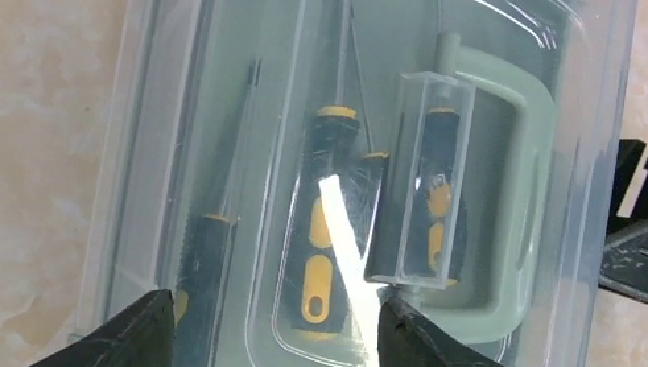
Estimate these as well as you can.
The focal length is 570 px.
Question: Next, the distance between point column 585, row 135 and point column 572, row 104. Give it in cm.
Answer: 1.5 cm.

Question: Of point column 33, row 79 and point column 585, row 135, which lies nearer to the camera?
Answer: Point column 585, row 135.

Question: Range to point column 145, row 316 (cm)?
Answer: 12.0 cm.

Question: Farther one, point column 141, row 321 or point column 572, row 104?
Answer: Point column 572, row 104.

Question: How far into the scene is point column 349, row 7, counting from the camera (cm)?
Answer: 25.4 cm.

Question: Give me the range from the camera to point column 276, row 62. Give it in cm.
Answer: 25.7 cm.

